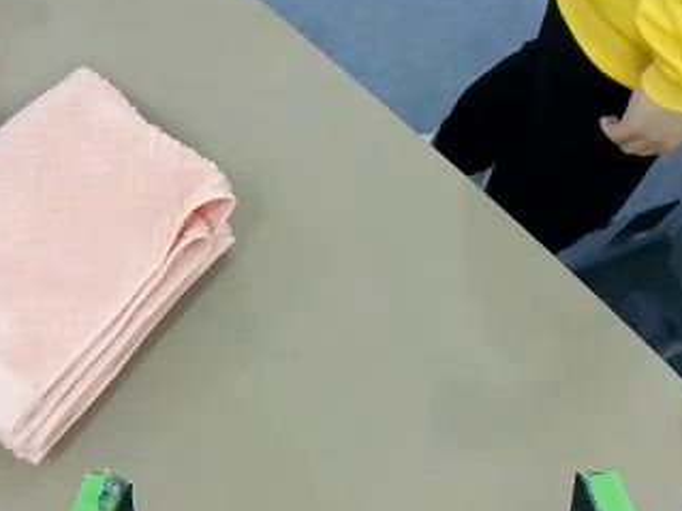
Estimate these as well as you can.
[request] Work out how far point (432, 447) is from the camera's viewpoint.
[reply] 633 millimetres
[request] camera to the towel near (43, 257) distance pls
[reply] 549 millimetres
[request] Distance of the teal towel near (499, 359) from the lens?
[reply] not in view
